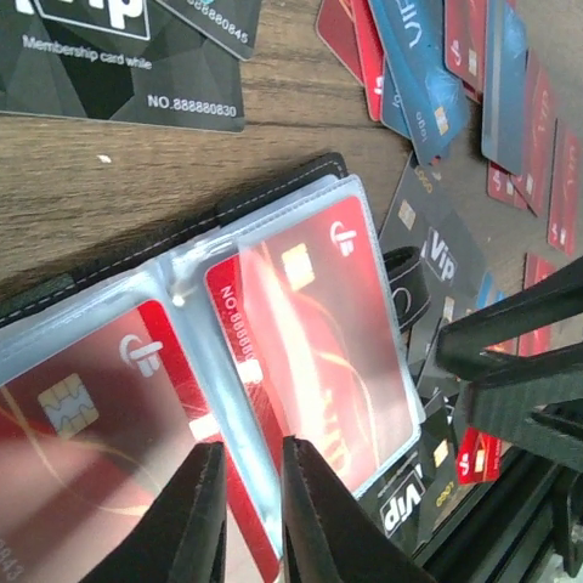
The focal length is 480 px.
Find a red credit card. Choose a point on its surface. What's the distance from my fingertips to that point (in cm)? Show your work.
Where the fingertips would meet: pixel (254, 469), depth: about 9.5 cm
Red credit card: pixel (564, 211), depth: about 32.4 cm
Ahead = object depth - fingertip depth = 32.4 - 9.5 = 22.9 cm
Right of the fingertips: about 21.5 cm
Down from the fingertips: about -9.2 cm
Distance = sqrt(ahead^2 + right^2 + down^2) = sqrt(22.9^2 + 21.5^2 + (-9.2)^2) = 32.7 cm
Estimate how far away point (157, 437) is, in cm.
10.4
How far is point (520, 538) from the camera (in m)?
0.28
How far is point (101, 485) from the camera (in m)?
0.10
